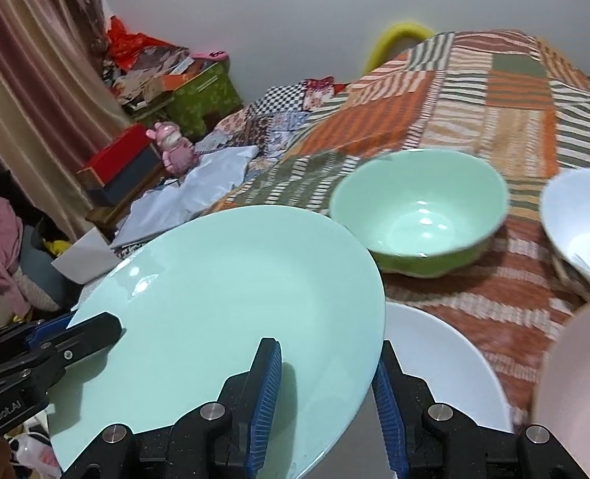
Input: Is point 144,148 less than 18 inches away from where the picture was taken? Yes or no?
Output: No
Input: Does the gap between the lens and point 114,431 exceed 6 inches? Yes or no?
Output: No
Input: between point 169,37 and point 351,247 which is further from camera
Tell me briefly.
Output: Point 169,37 lies farther out.
Input: Tell me the distance from the viewpoint to point 252,287. Tell me briefly.
Output: Around 6.6 inches.
Input: Given point 300,168 and point 213,446, return the one farther from the camera. Tell me briefly.
Output: Point 300,168, by depth.
Input: How much is the distance from point 300,168 to point 252,287? Tell me briefly.
Output: I'd say 12.1 inches.
Input: Tell me how far it is between point 169,37 and point 213,446. Tell me briefly.
Output: I get 87.2 inches.
